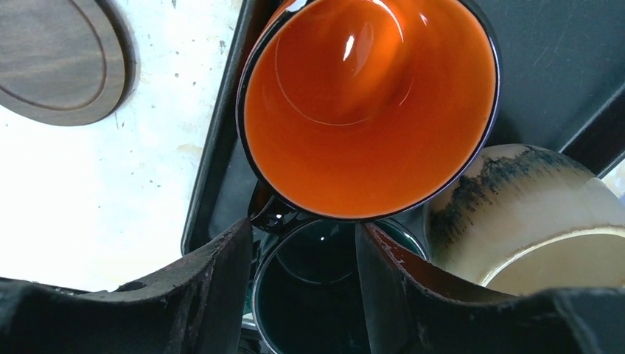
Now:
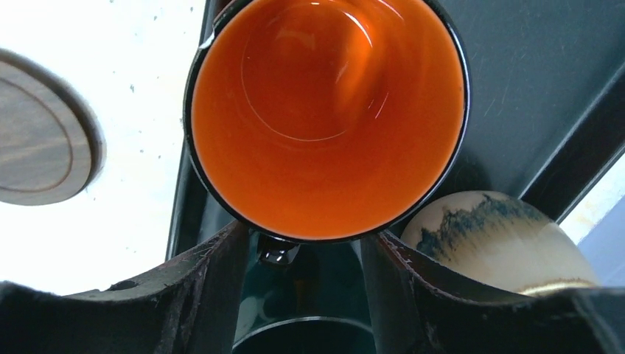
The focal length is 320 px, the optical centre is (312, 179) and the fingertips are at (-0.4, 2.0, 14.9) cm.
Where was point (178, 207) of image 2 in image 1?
[208, 153]
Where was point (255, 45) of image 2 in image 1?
out of view
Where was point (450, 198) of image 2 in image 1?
[490, 149]
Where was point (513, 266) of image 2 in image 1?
[561, 210]
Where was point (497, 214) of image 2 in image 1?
[542, 161]
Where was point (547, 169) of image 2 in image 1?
[587, 130]
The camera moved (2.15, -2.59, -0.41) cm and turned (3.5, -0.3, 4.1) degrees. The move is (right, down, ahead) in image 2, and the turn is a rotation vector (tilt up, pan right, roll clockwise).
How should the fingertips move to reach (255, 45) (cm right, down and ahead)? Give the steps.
Same point in image 1: out of view, so can't triangulate
Estimated depth ≈ 14.6 cm
Right of the camera = (x − centre x) × depth ÷ focal length = (255 − 312) × 14.6 ÷ 320 = -2.6 cm
Down from the camera = (y − centre y) × depth ÷ focal length = (45 − 179) × 14.6 ÷ 320 = -6.1 cm
From the fingertips = (right, down, depth) − fingertips = (-2.6, -6.1, 14.6) − (-0.4, 2.0, 14.9) = (-2.2, -8.1, -0.3) cm
Is that point where the fingertips would close? no
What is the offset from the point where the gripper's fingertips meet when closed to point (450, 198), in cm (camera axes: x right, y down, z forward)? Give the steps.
Same point in image 1: (490, 149)
Lens distortion: small
With the camera's turn undone = (490, 149) rotated by (-3.5, 0.3, -4.1) degrees = (489, 156)
Disparity in y = 156 − 198 = -42 px
Pixels from centre = 156 − 179 = -23 px
Depth = (focal length × move down − pixels from centre × move ahead) ÷ disparity = (320 × (-2.59) − (-23) × (-0.41)) ÷ (-42) = (-828.8 − 9.43) ÷ (-42) = -838.23 ÷ (-42) = 20.0 cm
Right of the camera = (x − centre x) × depth ÷ focal length = (450 − 312) × 20.0 ÷ 320 = 8.6 cm
Down from the camera = (y − centre y) × depth ÷ focal length = (198 − 179) × 20.0 ÷ 320 = 1.2 cm
From the fingertips = (right, down, depth) − fingertips = (8.6, 1.2, 20.0) − (-0.4, 2.0, 14.9) = (9.0, -0.8, 5.1) cm
Is that point where the fingertips would close? no
